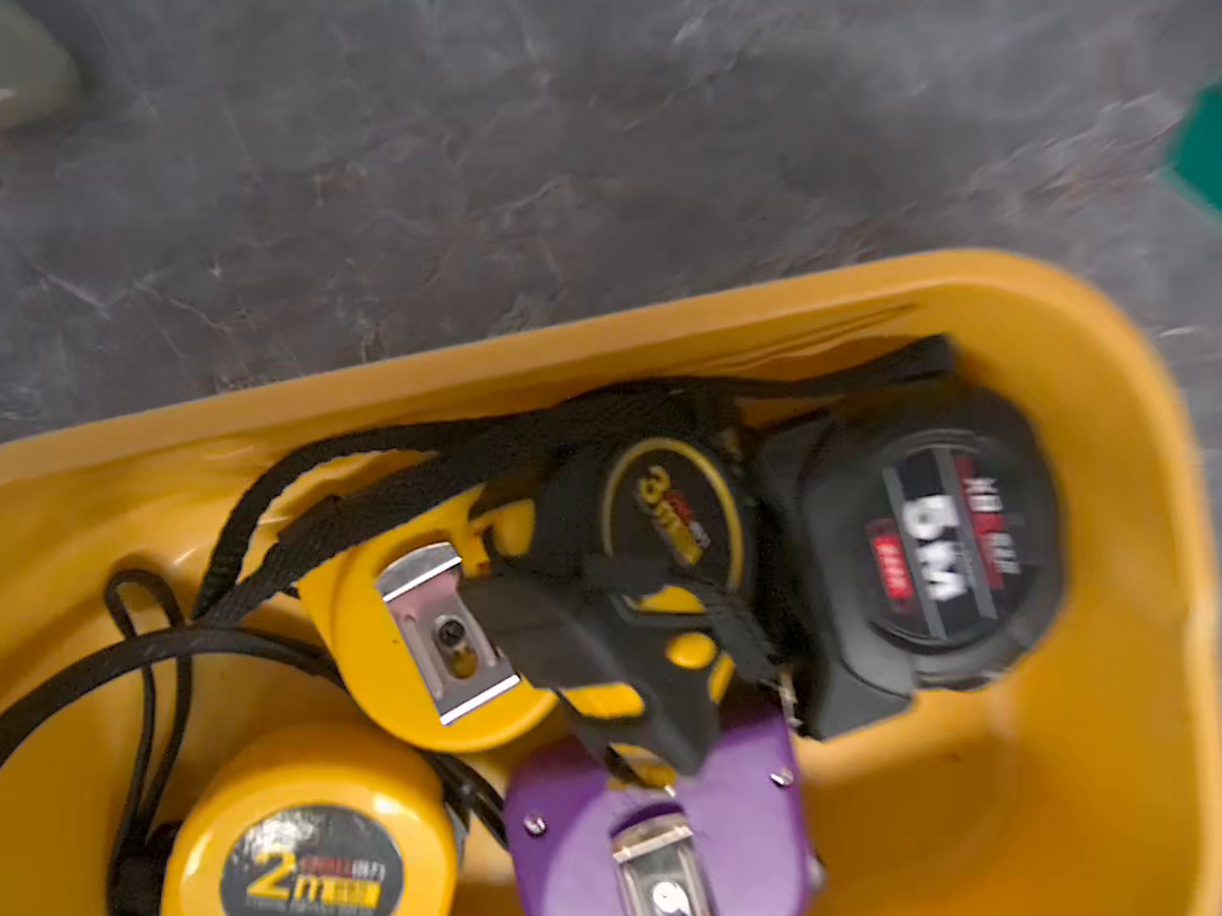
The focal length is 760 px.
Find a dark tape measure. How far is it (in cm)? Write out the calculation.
Position in the image: (916, 573)
Edge pixels: (857, 402), (956, 688)
Apparent size = √((956 - 857)² + (688 - 402)²) = 303 px
Physical size ≈ 6.4 cm
Distance = focal length × physical size / apparent size = 760 × 6.4 / 303 = 16.1 cm
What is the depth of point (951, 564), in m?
0.167
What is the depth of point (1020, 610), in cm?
17.0
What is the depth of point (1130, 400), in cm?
15.1
